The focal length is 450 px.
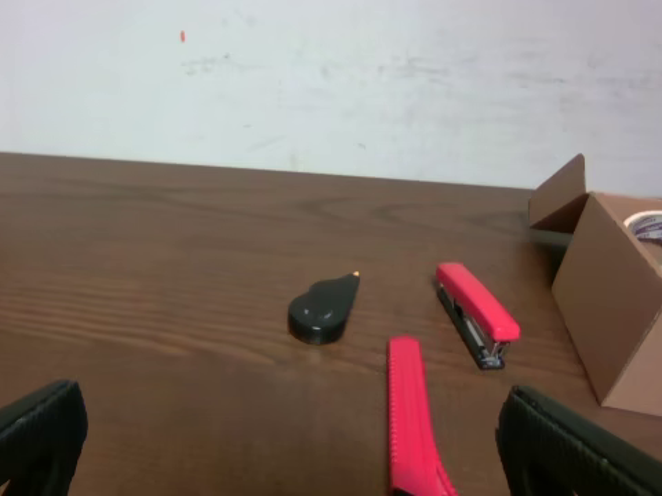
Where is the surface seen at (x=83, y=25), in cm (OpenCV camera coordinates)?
(-29.9, -27.0, 51.2)

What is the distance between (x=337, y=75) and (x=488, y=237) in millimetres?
259

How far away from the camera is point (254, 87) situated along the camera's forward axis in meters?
0.55

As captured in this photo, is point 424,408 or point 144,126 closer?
point 424,408

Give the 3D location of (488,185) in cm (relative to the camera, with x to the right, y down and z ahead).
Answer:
(20.9, -8.4, 61.8)

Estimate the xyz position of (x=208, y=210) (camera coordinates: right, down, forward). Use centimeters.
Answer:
(-14.0, -4.3, 50.3)

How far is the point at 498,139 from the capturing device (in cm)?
58.2

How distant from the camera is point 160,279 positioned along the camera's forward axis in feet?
1.28

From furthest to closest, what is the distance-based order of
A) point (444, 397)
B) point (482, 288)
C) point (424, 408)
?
point (482, 288) > point (444, 397) > point (424, 408)

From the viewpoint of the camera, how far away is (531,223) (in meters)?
0.47

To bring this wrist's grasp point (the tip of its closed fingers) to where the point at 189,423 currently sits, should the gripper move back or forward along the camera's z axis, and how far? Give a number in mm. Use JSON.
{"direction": "forward", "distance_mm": 176}

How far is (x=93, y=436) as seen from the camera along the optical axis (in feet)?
0.84

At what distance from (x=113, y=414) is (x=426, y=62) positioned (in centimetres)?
48.3

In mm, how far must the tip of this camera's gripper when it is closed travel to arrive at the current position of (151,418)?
217

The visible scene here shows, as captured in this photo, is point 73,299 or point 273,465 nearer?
point 273,465

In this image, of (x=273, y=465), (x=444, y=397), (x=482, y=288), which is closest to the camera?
(x=273, y=465)

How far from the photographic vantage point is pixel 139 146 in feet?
1.96

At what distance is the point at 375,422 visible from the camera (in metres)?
0.29

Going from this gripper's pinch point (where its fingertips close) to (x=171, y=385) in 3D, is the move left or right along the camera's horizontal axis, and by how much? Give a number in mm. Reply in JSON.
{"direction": "left", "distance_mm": 98}

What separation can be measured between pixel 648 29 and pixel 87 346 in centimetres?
63.7

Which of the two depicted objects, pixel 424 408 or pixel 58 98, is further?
pixel 58 98

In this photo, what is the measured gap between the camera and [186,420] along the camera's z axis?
0.27 m

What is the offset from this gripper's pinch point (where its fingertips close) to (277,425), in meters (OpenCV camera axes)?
(-0.024, 0.077, 0.183)

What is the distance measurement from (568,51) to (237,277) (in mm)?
446

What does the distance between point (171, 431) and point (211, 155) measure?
41.8 centimetres

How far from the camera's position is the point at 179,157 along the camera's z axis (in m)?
0.60

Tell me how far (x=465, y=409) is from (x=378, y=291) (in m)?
0.13
